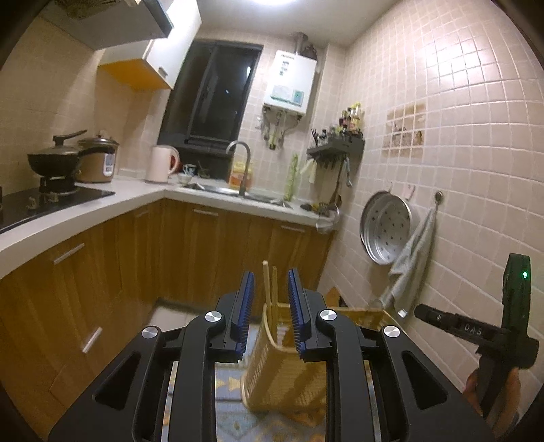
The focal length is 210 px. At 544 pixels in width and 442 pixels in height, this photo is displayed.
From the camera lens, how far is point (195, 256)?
1.167 metres

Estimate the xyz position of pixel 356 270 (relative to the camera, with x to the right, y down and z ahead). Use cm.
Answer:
(40.4, 22.2, 93.3)

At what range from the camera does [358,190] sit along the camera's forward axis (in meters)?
1.037

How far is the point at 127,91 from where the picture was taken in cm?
99.9

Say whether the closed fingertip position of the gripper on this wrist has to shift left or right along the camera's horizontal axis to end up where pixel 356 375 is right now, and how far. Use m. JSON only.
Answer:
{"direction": "right", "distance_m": 0.027}

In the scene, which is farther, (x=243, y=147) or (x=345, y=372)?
(x=243, y=147)

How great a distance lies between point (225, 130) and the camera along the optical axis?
1575 millimetres

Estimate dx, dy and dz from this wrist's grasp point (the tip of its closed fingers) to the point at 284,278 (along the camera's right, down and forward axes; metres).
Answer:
(0.075, 0.300, 1.146)

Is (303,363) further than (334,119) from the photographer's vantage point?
No

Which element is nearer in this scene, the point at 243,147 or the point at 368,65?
the point at 368,65

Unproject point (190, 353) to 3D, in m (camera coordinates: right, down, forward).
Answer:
(-0.029, 0.045, 0.058)

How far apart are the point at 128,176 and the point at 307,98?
1.481 m

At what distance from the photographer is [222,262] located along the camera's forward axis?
47.14 inches

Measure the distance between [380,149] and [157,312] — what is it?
163.2 cm

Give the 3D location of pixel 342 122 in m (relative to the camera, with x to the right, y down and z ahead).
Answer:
(0.449, -0.656, 1.171)

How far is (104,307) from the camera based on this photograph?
540 millimetres

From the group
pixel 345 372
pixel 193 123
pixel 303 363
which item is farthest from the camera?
pixel 193 123

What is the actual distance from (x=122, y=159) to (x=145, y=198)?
2.581ft

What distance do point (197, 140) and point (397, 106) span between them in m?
1.477

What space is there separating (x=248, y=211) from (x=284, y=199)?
0.591 m

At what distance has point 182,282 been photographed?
3.939ft

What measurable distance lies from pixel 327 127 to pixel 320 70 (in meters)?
0.559

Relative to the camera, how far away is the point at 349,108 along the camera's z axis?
3.614ft

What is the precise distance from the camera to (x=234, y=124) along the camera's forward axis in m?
1.566

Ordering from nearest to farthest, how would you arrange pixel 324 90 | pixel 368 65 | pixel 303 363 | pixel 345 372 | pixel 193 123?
pixel 345 372 → pixel 303 363 → pixel 368 65 → pixel 324 90 → pixel 193 123

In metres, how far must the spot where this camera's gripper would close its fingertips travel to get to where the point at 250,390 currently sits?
0.175

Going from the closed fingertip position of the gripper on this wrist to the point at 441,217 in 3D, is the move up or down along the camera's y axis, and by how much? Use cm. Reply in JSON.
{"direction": "up", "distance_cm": 5.6}
